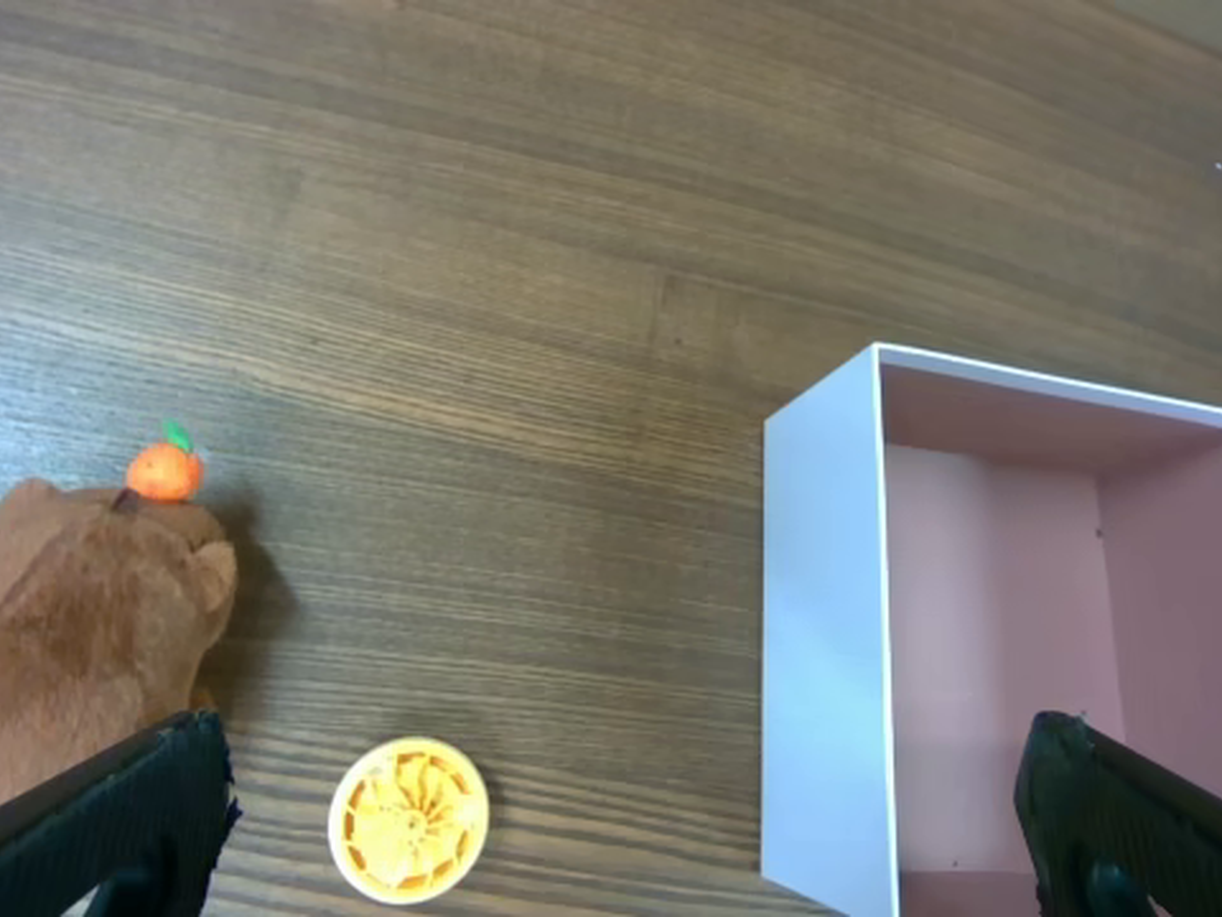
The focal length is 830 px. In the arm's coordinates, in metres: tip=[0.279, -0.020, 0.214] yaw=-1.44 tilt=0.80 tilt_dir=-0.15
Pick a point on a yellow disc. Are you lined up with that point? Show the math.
Yellow disc: at (408, 818)
Spot straight below the gripper: (458, 726)
Offset right in the picture ≈ -0.016 m
Offset up in the picture ≈ -0.029 m
Picture right, in the arm's axes = (cos(yaw), sin(yaw)) = (cos(-1.44), sin(-1.44)) = (0.130, -0.991)
Picture up, in the arm's axes = (-sin(yaw), cos(yaw)) = (0.991, 0.130)
Move = offset right * picture right + offset up * picture up = -0.016 * (0.130, -0.991) + (-0.029) * (0.991, 0.130) = (-0.031, 0.012) m
Goal = tip + move = (0.279, -0.020) + (-0.031, 0.012) = (0.248, -0.008) m
Distance to move = sqrt((-0.031)^2 + 0.012^2) = 0.033 m
Lined up (within 0.02 m)? 0.033 >= 0.02, so no
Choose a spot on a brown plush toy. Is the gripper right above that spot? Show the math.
Brown plush toy: at (47, 635)
Spot straight below the gripper: (458, 726)
Offset right in the picture ≈ -0.111 m
Offset up in the picture ≈ 0.023 m
Picture right, in the arm's axes = (cos(yaw), sin(yaw)) = (cos(-1.44), sin(-1.44)) = (0.130, -0.991)
Picture up, in the arm's axes = (-sin(yaw), cos(yaw)) = (0.991, 0.130)
Move = offset right * picture right + offset up * picture up = -0.111 * (0.130, -0.991) + 0.023 * (0.991, 0.130) = (0.008, 0.113) m
Goal = tip + move = (0.279, -0.020) + (0.008, 0.113) = (0.287, 0.093) m
Distance to move = sqrt(0.008^2 + 0.113^2) = 0.113 m
Lined up (within 0.02 m)? 0.113 >= 0.02, so no
